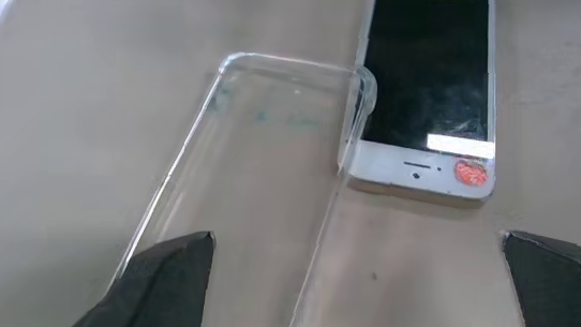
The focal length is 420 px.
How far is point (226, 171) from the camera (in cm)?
14.8
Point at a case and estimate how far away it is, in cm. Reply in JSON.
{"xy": [253, 178], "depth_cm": 14.7}
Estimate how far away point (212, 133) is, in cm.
15.5
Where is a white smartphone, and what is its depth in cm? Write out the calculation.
Position in the image: (427, 49)
Edge pixels: (376, 78), (495, 87)
Apparent size = √((495 - 376)² + (87 - 78)²) = 119 px
Physical size ≈ 4.6 cm
Depth = focal length × physical size / apparent size = 420 × 4.6 / 119 = 16.2 cm
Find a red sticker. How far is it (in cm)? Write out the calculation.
Position in the image: (470, 174)
Edge pixels: (454, 169), (486, 177)
Apparent size = √((486 - 454)² + (177 - 169)²) = 33 px
Physical size ≈ 1.2 cm
Depth = focal length × physical size / apparent size = 420 × 1.2 / 33 = 15.3 cm
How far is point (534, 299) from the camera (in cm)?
8.7
